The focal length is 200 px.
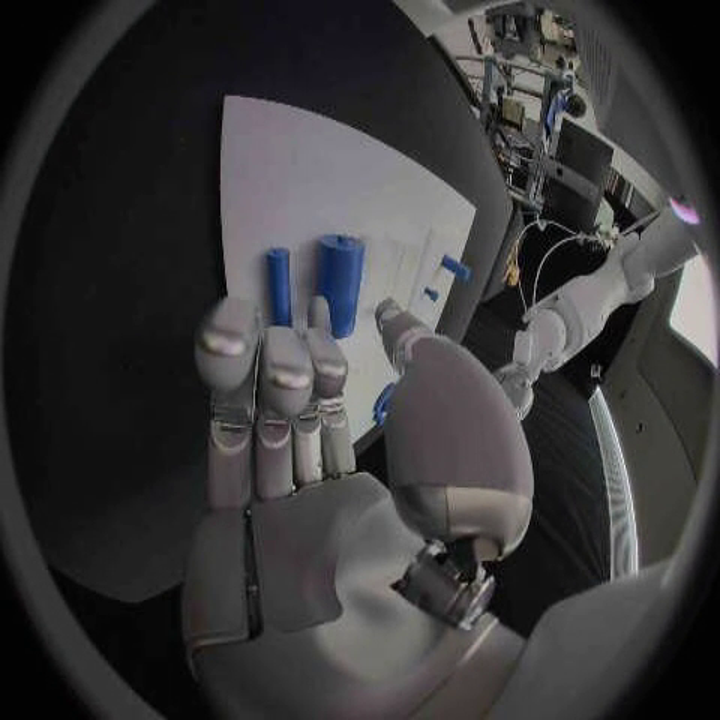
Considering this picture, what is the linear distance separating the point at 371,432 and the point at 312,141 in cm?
44.1

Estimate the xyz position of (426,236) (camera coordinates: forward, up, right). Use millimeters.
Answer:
(224, 123, 90)

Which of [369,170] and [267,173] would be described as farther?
[369,170]

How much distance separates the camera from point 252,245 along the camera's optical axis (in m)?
0.11

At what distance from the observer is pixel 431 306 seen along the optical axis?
33.3 cm

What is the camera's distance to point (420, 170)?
6.59 inches

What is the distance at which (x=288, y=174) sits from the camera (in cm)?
10.1

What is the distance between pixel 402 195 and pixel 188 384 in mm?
230

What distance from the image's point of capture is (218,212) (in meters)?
0.09

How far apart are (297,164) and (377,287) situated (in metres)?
0.13

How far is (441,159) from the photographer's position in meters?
0.18

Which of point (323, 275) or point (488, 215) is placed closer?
point (323, 275)

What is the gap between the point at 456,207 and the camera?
24.2cm

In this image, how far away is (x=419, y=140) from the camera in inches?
5.80

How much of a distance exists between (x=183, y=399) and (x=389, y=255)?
0.22 meters

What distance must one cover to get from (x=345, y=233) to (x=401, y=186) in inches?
2.87

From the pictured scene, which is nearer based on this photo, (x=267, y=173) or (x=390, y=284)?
(x=267, y=173)

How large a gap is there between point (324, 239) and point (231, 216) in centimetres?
6.2

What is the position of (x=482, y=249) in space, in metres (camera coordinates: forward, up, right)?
(0.415, 0.220, 0.319)

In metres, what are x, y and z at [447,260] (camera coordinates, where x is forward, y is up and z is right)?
(0.269, 0.119, 0.140)

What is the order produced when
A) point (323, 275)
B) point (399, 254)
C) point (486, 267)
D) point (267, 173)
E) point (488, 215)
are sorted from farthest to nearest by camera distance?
point (486, 267) > point (488, 215) > point (399, 254) > point (323, 275) > point (267, 173)

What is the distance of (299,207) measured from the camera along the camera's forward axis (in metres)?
0.12

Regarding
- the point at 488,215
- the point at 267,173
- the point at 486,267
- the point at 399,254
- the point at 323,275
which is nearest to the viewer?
the point at 267,173
